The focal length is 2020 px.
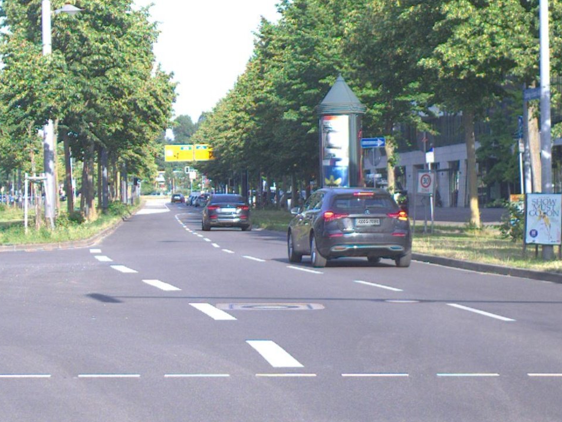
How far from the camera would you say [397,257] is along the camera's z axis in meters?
36.0

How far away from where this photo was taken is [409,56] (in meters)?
54.9

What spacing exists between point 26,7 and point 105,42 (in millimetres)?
2874

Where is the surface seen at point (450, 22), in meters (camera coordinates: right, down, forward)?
(3.87, -4.26, 46.34)

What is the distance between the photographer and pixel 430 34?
47747mm

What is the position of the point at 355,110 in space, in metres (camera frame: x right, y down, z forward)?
(2.59, -3.48, 70.50)

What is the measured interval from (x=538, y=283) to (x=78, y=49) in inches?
1488

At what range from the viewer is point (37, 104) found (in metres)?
56.1

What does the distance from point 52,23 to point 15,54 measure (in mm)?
2749

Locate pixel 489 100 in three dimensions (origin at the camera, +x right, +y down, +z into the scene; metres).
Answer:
(4.80, -2.54, 47.01)

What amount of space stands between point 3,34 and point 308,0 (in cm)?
1507

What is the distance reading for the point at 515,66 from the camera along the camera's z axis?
44901 millimetres

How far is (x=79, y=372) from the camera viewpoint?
1642cm

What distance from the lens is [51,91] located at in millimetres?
55290

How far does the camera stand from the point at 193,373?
1621 centimetres

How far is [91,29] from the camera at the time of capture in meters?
65.0
